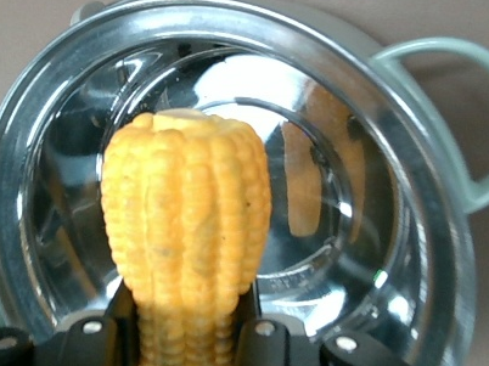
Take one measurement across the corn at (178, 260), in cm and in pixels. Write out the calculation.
Physical size ≈ 4.0 cm
Opposite edges: (113, 260), (259, 260)
Size in the image = 259 − 113 = 146 px
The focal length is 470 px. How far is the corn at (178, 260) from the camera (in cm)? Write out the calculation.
Depth = focal length × physical size / size in the image = 470 × 4.0 / 146 = 12.9 cm
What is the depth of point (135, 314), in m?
0.135
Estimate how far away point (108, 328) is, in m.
0.117
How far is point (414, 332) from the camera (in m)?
0.190
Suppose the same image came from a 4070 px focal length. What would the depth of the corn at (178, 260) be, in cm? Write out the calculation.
Depth = focal length × physical size / size in the image = 4070 × 4.0 / 146 = 111.5 cm
